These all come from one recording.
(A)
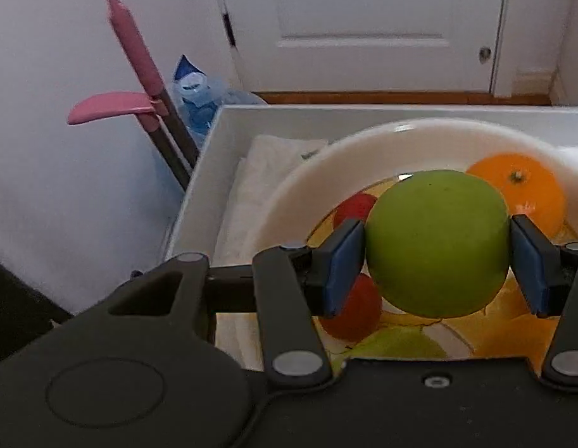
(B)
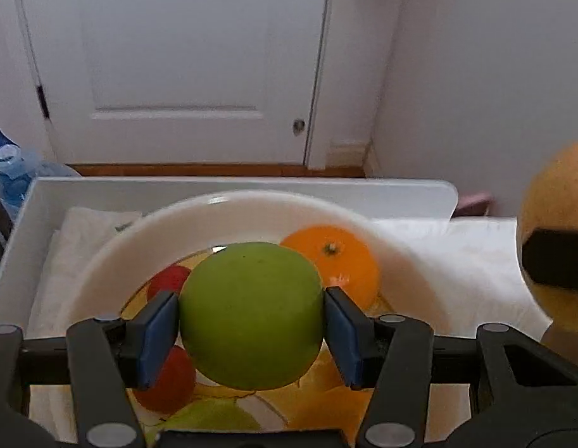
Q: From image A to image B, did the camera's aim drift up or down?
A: up
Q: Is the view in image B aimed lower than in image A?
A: no
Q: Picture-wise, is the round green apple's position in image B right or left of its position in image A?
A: left
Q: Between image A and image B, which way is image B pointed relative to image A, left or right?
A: right
